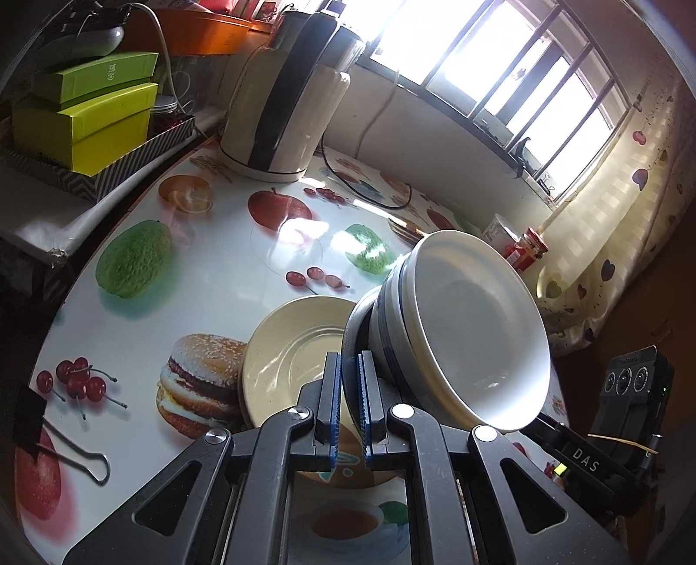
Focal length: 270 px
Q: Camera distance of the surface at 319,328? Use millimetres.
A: Looks like 200 millimetres.
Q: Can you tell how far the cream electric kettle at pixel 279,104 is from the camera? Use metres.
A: Around 0.203 metres.
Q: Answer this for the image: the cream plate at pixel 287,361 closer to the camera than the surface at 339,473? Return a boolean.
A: False
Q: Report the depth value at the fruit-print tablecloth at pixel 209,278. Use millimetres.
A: It's about 208 millimetres away.
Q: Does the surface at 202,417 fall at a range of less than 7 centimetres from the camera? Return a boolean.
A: False
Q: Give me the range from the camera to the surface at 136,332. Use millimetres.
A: Close to 150 millimetres.
